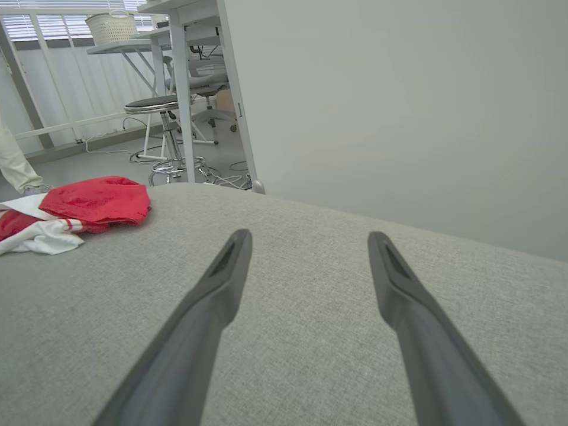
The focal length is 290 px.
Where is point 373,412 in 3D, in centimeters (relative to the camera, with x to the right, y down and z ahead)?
(4.7, 10.7, 15.1)

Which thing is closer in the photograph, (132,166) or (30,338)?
(30,338)

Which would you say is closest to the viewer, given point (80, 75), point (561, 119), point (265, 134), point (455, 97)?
point (561, 119)

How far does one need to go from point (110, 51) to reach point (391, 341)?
2.47 meters

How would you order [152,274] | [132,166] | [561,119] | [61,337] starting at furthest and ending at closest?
[132,166], [561,119], [152,274], [61,337]

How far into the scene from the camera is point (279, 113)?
68.0cm

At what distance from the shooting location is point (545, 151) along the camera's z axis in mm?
376

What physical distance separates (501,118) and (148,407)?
0.51m

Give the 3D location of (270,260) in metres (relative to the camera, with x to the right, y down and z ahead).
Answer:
(-0.013, 0.046, 0.284)

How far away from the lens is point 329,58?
53.5cm

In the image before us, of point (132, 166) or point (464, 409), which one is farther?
point (132, 166)

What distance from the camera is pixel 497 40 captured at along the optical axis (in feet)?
1.19

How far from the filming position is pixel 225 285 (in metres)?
0.08

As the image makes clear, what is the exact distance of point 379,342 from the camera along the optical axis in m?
0.19

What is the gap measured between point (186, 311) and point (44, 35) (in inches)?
127.09

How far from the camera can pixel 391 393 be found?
15.8 cm

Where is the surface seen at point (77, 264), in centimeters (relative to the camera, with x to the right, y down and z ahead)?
(-23.0, 5.8, 33.0)

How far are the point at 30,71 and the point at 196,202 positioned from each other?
2.82 meters

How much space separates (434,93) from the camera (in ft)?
1.45

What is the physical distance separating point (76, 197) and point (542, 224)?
2.161ft

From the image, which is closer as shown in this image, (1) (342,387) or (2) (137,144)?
(1) (342,387)

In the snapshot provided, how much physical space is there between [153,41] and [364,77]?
1.59 m

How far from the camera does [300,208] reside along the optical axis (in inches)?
15.66
